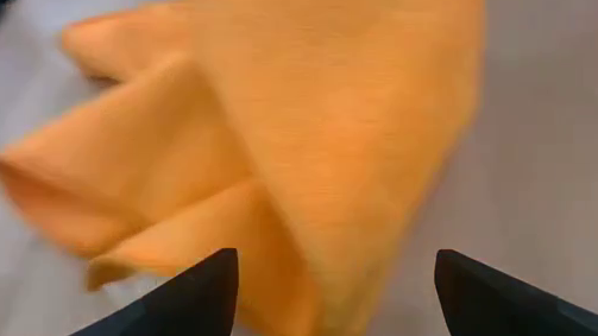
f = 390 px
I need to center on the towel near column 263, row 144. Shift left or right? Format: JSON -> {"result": "left"}
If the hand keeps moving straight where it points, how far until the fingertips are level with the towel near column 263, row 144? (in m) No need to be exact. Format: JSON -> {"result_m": 0.02}
